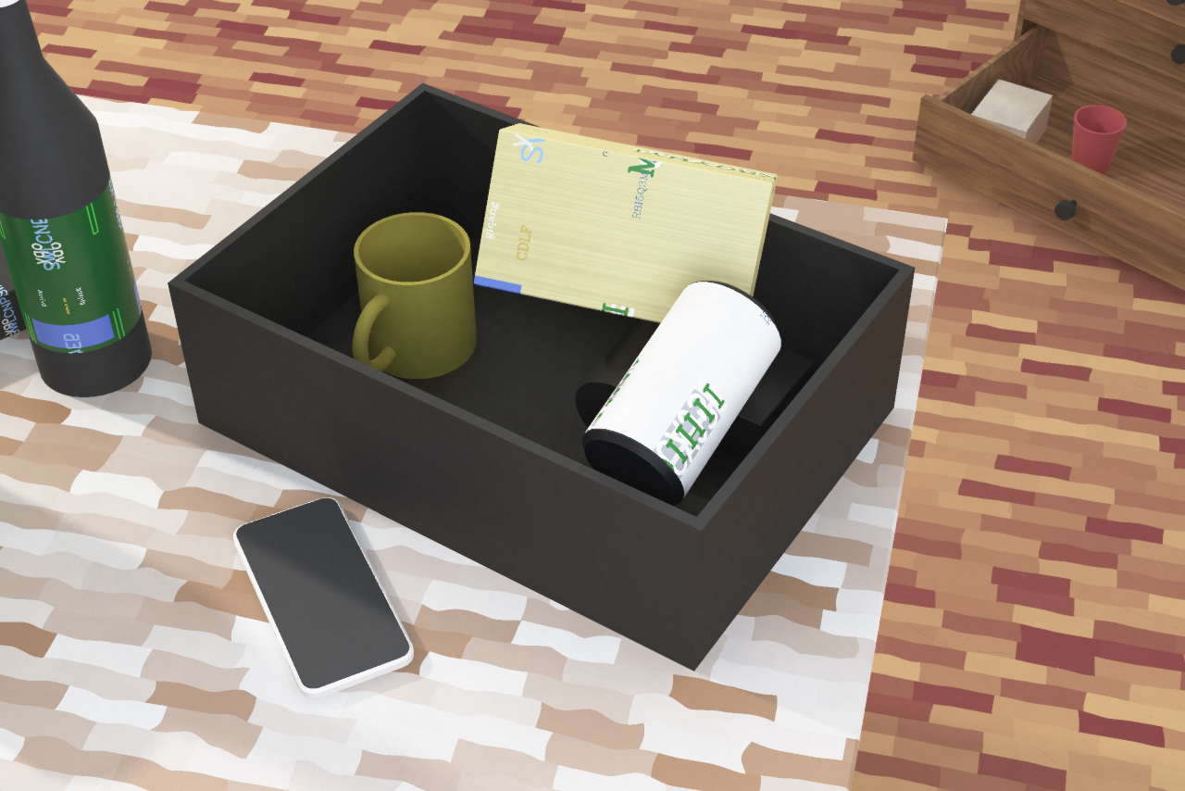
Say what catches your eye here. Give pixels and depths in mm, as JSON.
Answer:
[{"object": "phone", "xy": [322, 597], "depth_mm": 1056}, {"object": "box", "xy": [617, 222], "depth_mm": 1067}]

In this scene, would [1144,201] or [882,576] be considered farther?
[1144,201]

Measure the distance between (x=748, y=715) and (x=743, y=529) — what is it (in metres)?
0.105

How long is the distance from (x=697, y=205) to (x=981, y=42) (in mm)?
1842

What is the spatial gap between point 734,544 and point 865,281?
0.712 feet

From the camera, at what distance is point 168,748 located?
38.92 inches

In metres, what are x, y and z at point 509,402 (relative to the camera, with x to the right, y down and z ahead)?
(-0.055, 0.005, 1.185)

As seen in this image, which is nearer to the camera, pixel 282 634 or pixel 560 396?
pixel 282 634

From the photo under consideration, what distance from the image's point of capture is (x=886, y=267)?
1104 millimetres

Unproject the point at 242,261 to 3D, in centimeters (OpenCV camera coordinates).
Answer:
(-22.4, -8.6, 113.9)

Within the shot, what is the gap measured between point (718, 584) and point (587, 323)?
0.968ft

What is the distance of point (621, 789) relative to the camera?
3.173ft

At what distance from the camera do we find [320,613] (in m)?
1.048

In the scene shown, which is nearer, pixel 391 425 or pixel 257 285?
pixel 391 425

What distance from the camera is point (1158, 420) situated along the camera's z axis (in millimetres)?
2151

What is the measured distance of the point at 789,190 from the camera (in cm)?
249.0

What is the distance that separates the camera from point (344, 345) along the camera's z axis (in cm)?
122.7

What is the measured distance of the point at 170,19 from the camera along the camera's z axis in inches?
111.29
